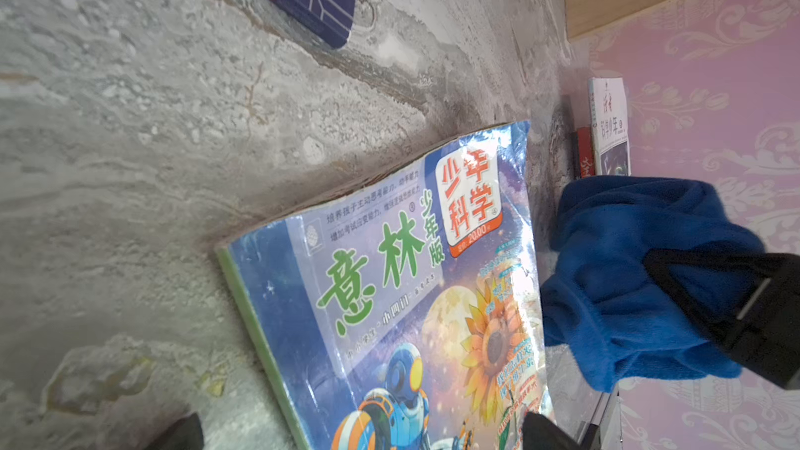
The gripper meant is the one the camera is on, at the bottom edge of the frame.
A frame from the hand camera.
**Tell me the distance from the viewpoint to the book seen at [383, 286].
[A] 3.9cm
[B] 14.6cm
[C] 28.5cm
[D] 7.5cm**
B

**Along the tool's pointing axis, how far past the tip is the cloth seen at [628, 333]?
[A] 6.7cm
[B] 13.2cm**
B

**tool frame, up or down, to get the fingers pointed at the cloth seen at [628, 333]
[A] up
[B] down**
B

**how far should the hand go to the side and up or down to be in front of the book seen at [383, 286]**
Right by 0.9cm and up by 0.6cm.

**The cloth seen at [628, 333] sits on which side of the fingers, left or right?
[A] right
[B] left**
A

